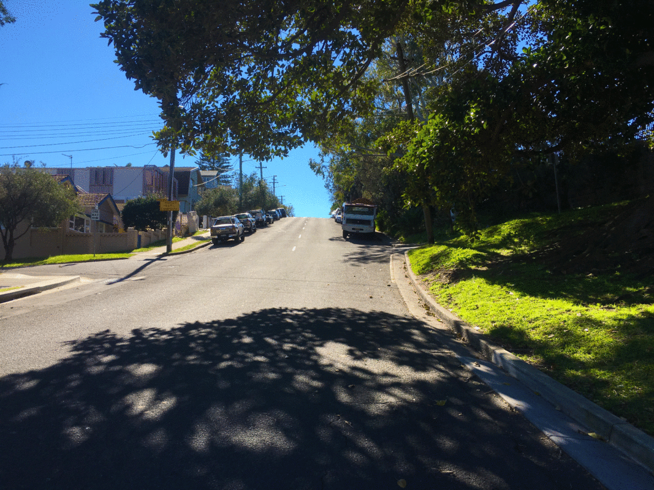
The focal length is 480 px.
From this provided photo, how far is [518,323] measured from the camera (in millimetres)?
7457

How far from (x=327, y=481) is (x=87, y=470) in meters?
1.75

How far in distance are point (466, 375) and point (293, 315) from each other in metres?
4.28

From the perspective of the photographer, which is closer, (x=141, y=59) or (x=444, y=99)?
(x=141, y=59)

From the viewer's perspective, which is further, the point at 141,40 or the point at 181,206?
the point at 181,206

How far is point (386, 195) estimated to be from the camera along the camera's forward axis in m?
34.8

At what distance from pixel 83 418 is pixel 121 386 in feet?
2.80

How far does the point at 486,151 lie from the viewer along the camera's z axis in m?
10.9

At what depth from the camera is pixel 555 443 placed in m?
4.00

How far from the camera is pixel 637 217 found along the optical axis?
9617 millimetres

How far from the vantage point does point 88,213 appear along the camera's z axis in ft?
120

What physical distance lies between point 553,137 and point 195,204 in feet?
150

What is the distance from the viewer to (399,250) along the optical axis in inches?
925

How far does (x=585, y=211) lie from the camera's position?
15.1 meters

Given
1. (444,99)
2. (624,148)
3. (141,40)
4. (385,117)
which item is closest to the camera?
(141,40)

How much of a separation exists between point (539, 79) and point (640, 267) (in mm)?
4243

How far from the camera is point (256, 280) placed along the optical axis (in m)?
15.1

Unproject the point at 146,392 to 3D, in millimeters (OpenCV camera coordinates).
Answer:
(-1893, 1550, 4988)

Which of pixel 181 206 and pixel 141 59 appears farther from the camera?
pixel 181 206

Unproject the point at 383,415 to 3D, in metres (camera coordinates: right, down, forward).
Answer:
(0.53, 1.60, 4.46)

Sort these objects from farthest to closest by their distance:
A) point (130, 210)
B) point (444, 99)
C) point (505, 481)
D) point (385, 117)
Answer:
point (130, 210)
point (385, 117)
point (444, 99)
point (505, 481)

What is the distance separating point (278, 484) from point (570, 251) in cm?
944

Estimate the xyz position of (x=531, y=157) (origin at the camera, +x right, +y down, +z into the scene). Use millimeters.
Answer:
(5472, -2358, 12773)
